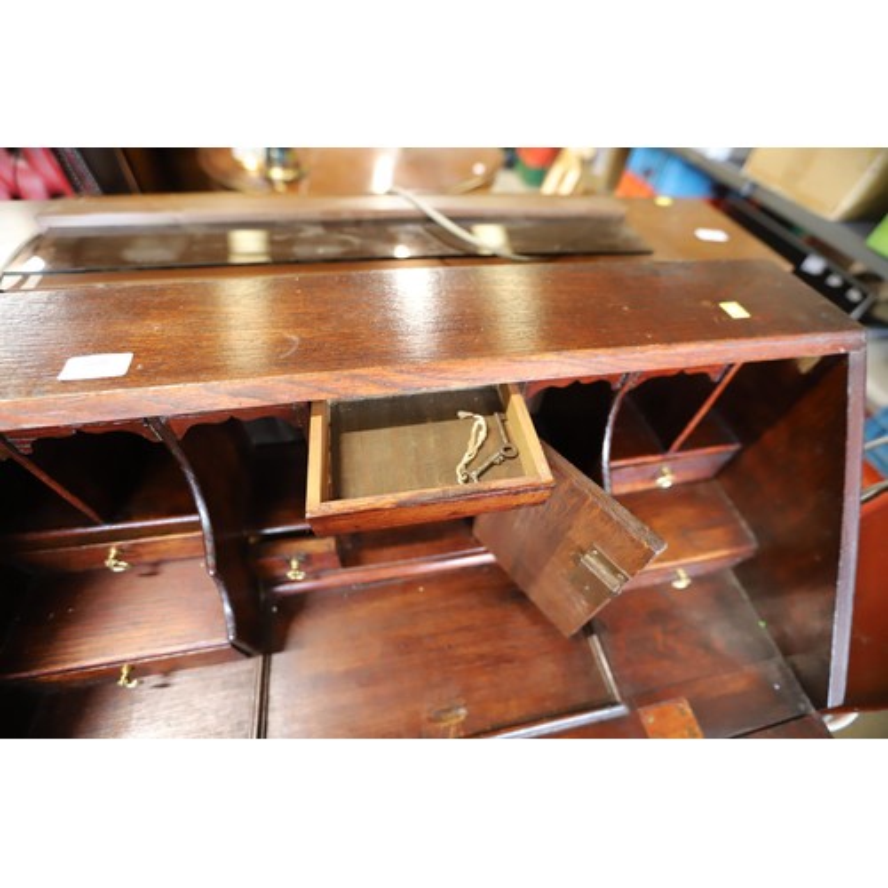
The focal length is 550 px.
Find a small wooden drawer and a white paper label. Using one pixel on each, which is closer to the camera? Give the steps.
Small wooden drawer: at (418, 460), depth ≈ 43.5 cm
White paper label: at (96, 366), depth ≈ 38.3 cm
Comparison: 38.3 < 43.5
Closer: white paper label
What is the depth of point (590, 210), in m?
0.633
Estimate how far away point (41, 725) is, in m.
0.497
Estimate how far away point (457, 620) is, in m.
0.583
